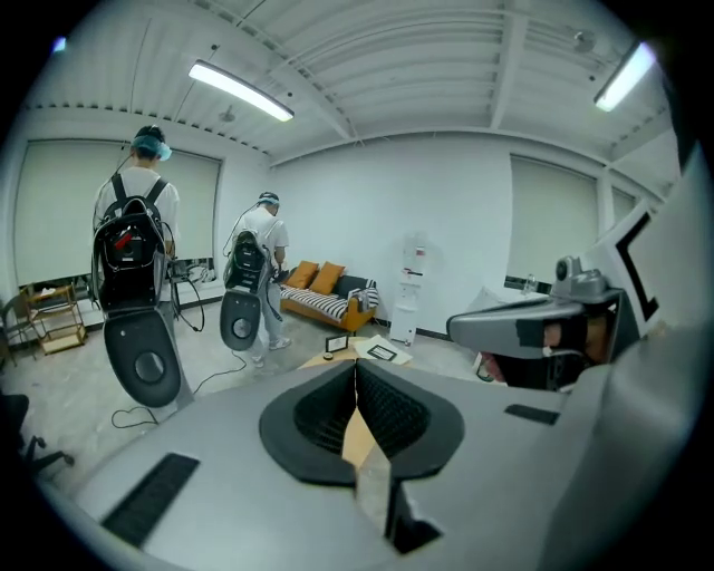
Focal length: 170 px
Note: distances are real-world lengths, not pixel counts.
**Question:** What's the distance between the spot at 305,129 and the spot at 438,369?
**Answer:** 3.49 m.

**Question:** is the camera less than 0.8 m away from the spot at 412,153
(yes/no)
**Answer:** No.

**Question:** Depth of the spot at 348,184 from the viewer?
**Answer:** 2.23 m.

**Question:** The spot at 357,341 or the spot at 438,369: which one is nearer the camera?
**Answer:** The spot at 357,341.

